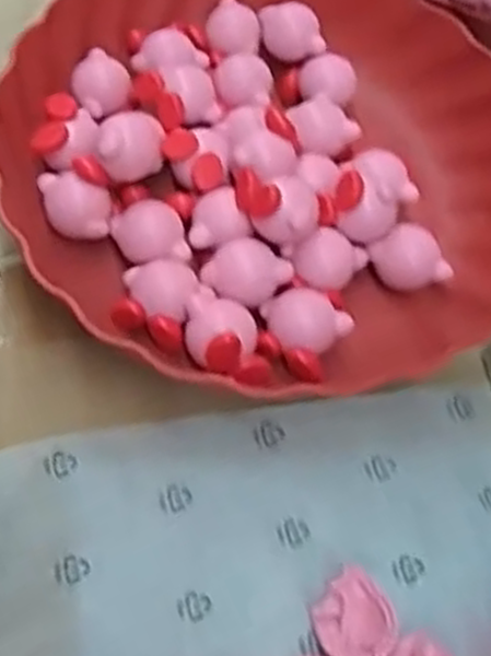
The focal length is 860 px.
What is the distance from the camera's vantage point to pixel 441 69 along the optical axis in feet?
1.426

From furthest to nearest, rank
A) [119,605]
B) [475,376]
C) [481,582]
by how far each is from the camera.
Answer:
1. [475,376]
2. [481,582]
3. [119,605]

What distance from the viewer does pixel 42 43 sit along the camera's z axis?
1.260ft

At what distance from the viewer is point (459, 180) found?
1.412ft

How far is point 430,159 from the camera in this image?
44.3cm

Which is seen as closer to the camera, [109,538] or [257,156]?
[109,538]

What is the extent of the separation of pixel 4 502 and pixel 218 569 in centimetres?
8.2

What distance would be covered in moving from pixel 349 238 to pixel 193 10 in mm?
153

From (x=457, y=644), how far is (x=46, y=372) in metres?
0.185

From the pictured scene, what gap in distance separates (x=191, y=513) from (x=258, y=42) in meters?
0.238

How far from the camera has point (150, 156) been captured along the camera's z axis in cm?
37.2

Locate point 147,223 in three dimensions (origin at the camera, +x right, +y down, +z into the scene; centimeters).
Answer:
(-4.2, -4.5, 36.7)

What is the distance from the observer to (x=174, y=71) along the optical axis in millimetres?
402

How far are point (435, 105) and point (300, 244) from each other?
0.407ft

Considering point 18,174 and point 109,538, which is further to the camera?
point 18,174

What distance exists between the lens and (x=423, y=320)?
39.9 cm

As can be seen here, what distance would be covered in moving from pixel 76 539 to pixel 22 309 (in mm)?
99

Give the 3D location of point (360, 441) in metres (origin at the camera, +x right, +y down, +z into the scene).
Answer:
(0.046, 0.044, 0.366)

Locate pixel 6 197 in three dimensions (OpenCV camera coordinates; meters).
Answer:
(-0.105, -0.057, 0.368)

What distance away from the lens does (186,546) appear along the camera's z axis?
33.4 cm

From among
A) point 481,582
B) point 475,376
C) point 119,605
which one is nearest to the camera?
point 119,605

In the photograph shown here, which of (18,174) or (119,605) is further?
(18,174)

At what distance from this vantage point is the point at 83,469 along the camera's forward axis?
1.105 feet
